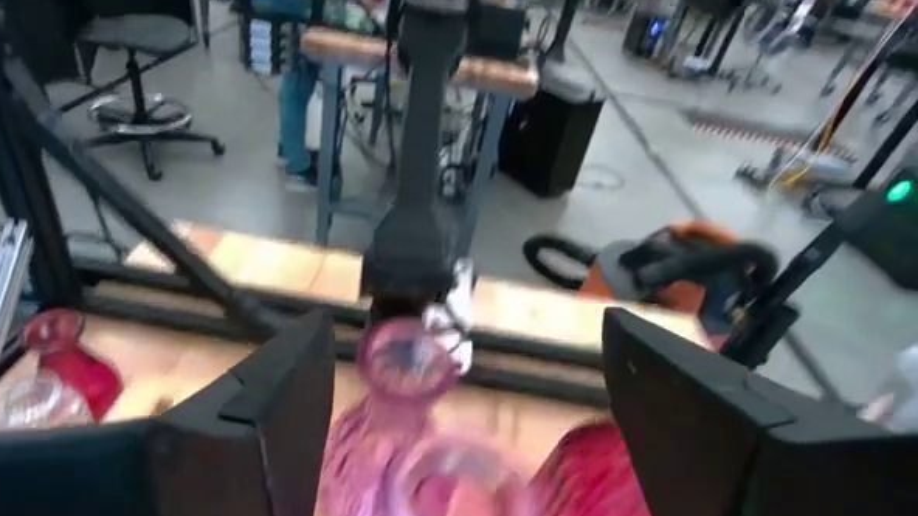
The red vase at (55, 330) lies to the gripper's left.
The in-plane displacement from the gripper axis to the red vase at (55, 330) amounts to 29.8 centimeters to the left and 13.6 centimeters down.
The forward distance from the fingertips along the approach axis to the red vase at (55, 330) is 25.0 centimeters.
